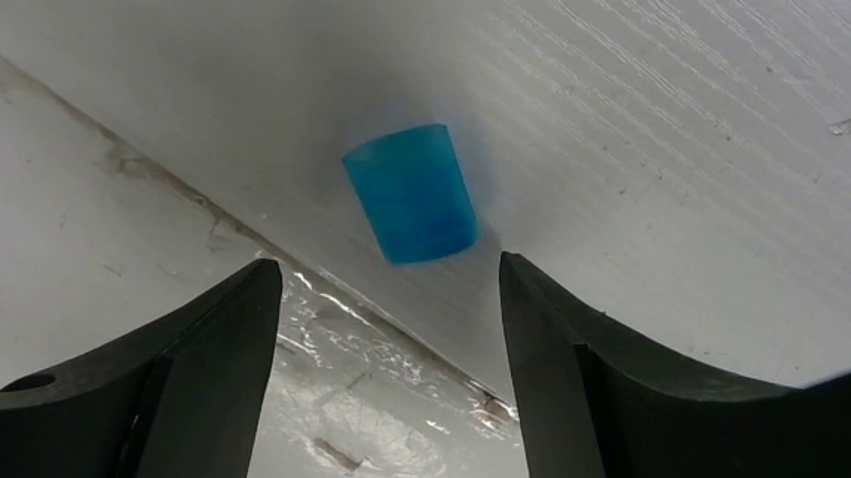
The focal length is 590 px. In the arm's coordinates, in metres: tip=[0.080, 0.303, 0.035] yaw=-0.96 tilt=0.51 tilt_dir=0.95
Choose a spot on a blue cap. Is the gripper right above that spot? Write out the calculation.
Blue cap: at (404, 174)
Going straight down, the gripper lands at: (391, 263)
Gap right in the image ≈ 0.004 m
Gap up in the image ≈ 0.025 m
Image right, in the arm's axes = (cos(yaw), sin(yaw)) = (cos(-0.96), sin(-0.96)) = (0.574, -0.819)
Image up, in the arm's axes = (-sin(yaw), cos(yaw)) = (0.819, 0.574)
Move = gap right · image right + gap up · image up = 0.004 · (0.574, -0.819) + 0.025 · (0.819, 0.574) = (0.023, 0.011) m
Goal = tip + move = (0.080, 0.303) + (0.023, 0.011) = (0.103, 0.314) m
Distance to move = √(0.023² + 0.011²) = 0.025 m
Lined up (within 0.02 m)? 0.025 ≥ 0.02, so no
